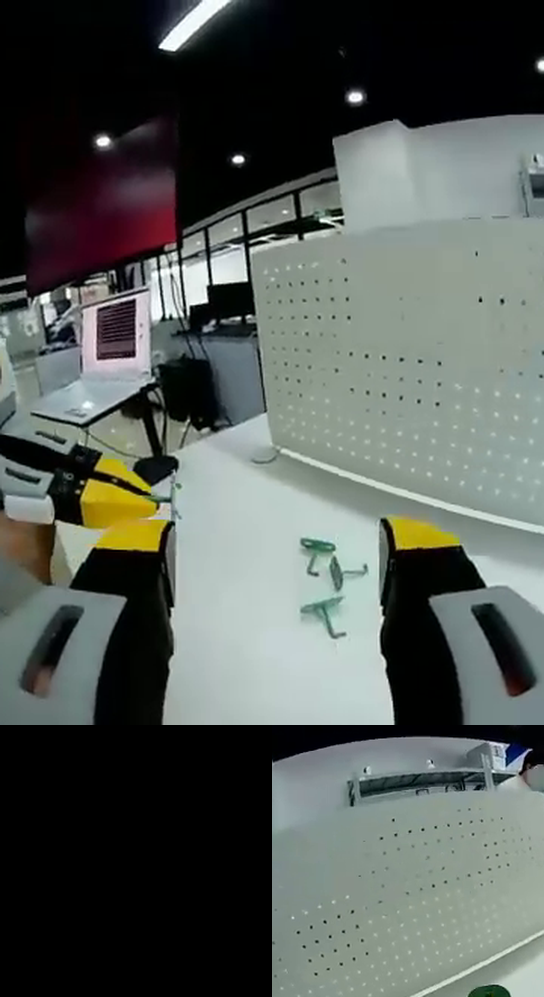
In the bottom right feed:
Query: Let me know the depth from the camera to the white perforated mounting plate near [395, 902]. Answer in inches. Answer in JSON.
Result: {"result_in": 16}
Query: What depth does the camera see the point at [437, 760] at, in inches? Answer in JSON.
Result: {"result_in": 123}
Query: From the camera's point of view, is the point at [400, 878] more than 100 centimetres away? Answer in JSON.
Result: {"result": false}
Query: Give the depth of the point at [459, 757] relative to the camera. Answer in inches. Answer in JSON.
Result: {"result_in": 127}
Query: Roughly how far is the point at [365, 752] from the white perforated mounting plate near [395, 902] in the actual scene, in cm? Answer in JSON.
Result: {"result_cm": 289}
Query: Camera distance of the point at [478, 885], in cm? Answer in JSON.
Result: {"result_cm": 46}
